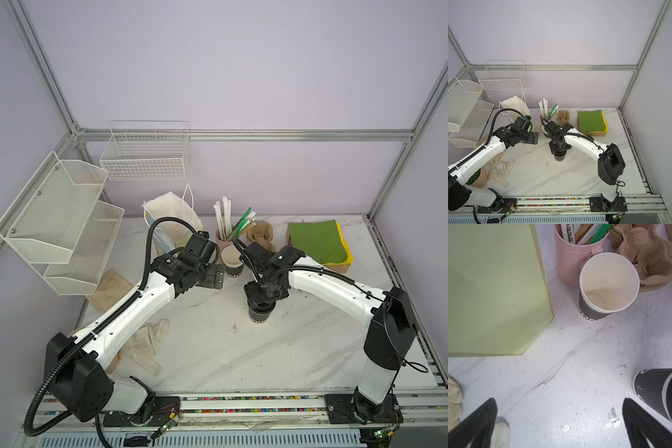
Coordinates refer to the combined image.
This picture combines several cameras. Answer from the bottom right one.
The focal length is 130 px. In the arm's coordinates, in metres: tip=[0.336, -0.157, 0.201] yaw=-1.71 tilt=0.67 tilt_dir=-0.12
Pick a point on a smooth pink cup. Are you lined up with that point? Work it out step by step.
Smooth pink cup: at (571, 256)
Spot straight below the gripper: (561, 377)
Offset right in the image ≈ 0.020 m
Offset up in the image ≈ 0.195 m
Image right, in the arm's axes = (cos(yaw), sin(yaw)) = (cos(-1.71), sin(-1.71)) = (-0.139, -0.990)
Image up, in the arm's axes = (-sin(yaw), cos(yaw)) = (0.990, -0.139)
Move = offset right * image right + offset up * image up = 0.020 * (-0.139, -0.990) + 0.195 * (0.990, -0.139) = (0.190, -0.047) m
Goal = tip + move = (0.336, -0.157) + (0.190, -0.047) = (0.526, -0.204) m
Distance to move = sqrt(0.190^2 + (-0.047)^2) = 0.196 m
Lined up (within 0.02 m)? 0.196 >= 0.02, so no
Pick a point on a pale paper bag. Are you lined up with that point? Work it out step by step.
Pale paper bag: at (462, 287)
Spot straight below the gripper: (561, 377)
Offset right in the image ≈ -0.058 m
Offset up in the image ≈ 0.072 m
Image right, in the arm's axes = (cos(yaw), sin(yaw)) = (cos(-1.71), sin(-1.71)) = (-0.139, -0.990)
Image up, in the arm's axes = (-sin(yaw), cos(yaw)) = (0.990, -0.139)
Move = offset right * image right + offset up * image up = -0.058 * (-0.139, -0.990) + 0.072 * (0.990, -0.139) = (0.079, 0.047) m
Goal = tip + move = (0.336, -0.157) + (0.079, 0.047) = (0.415, -0.110) m
Distance to move = sqrt(0.079^2 + 0.047^2) = 0.092 m
Lined up (within 0.02 m)? 0.092 >= 0.02, so no
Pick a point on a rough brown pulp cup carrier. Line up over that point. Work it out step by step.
Rough brown pulp cup carrier: at (647, 256)
Spot straight below the gripper: (561, 377)
Offset right in the image ≈ 0.190 m
Offset up in the image ≈ 0.238 m
Image right, in the arm's axes = (cos(yaw), sin(yaw)) = (cos(-1.71), sin(-1.71)) = (-0.139, -0.990)
Image up, in the arm's axes = (-sin(yaw), cos(yaw)) = (0.990, -0.139)
Move = offset right * image right + offset up * image up = 0.190 * (-0.139, -0.990) + 0.238 * (0.990, -0.139) = (0.209, -0.221) m
Goal = tip + move = (0.336, -0.157) + (0.209, -0.221) = (0.545, -0.378) m
Distance to move = sqrt(0.209^2 + (-0.221)^2) = 0.304 m
Lined up to begin with (within 0.02 m)? 0.304 >= 0.02, so no
